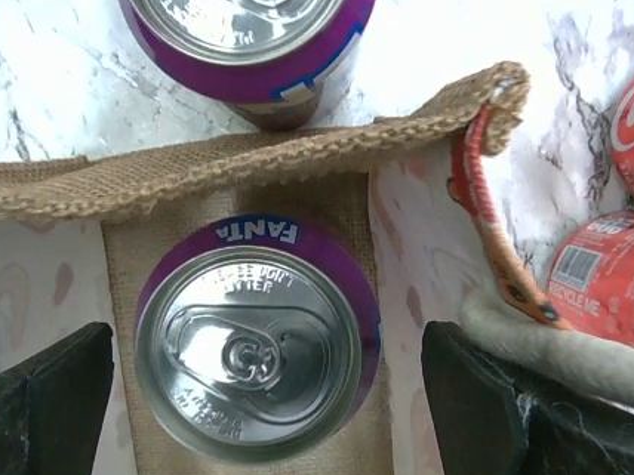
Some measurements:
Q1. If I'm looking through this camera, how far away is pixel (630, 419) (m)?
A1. About 0.083 m

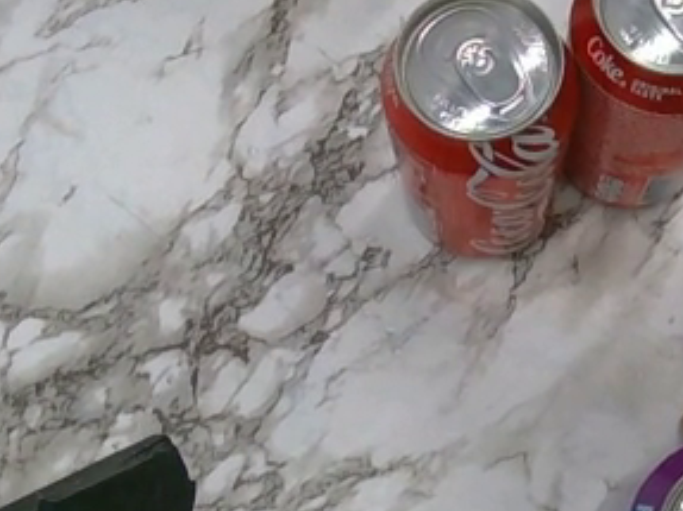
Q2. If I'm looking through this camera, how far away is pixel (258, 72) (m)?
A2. About 0.438 m

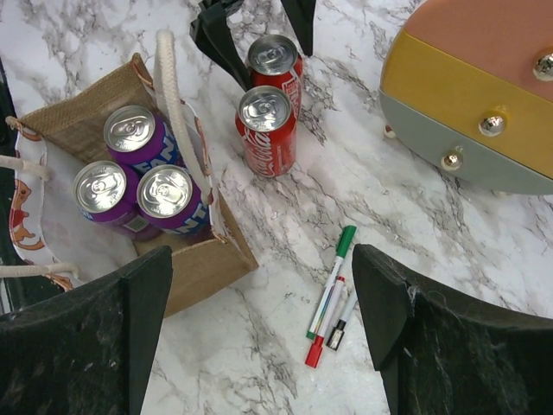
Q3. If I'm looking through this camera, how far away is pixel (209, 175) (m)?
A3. About 0.290 m

